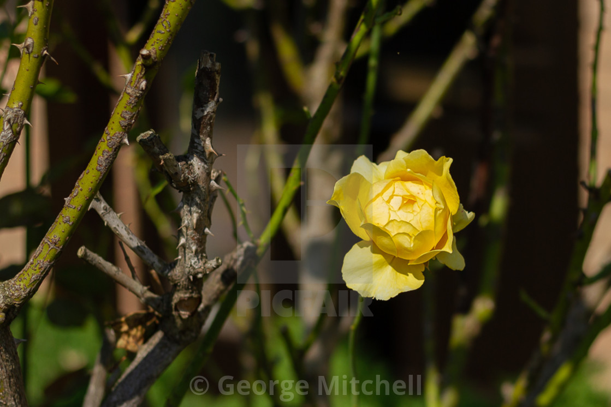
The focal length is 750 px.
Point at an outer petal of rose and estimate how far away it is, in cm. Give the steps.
Pixel: (379, 272)
Edges: (343, 263), (421, 283)
Apparent size = √((421 - 343)² + (283 - 263)²) = 81 px
Actual size ≈ 4.1 cm
Depth = focal length × actual size / apparent size = 750 × 4.1 / 81 = 38.0 cm
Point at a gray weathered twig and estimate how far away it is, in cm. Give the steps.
Pixel: (128, 235)
Edges: (93, 200), (164, 273)
Apparent size = √((164 - 93)² + (273 - 200)²) = 102 px
Actual size ≈ 5.5 cm
Depth = focal length × actual size / apparent size = 750 × 5.5 / 102 = 40.4 cm
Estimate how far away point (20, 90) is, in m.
0.391
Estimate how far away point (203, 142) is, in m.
0.408
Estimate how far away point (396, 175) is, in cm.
39.3
